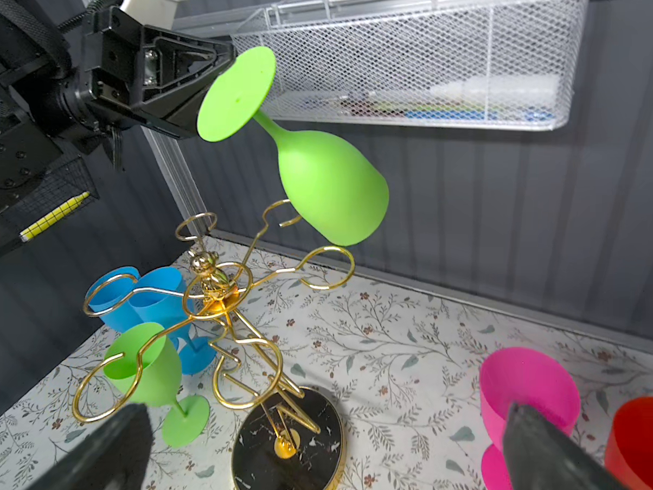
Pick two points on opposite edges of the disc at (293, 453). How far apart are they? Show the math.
True size: about 15.1 cm
Opposite edges: (232, 467), (344, 443)
Size in pixels = sqrt((344 - 232)^2 + (467 - 443)^2) = 115 px
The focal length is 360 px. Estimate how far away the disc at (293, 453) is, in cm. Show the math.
Depth = focal length * true size / size in pixels = 360 * 15.1 / 115 = 47.3 cm
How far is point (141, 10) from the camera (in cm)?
31.0
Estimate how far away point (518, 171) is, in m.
0.506
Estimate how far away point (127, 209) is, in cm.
85.4
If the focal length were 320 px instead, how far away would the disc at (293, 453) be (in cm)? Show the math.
Depth = focal length * true size / size in pixels = 320 * 15.1 / 115 = 42.0 cm
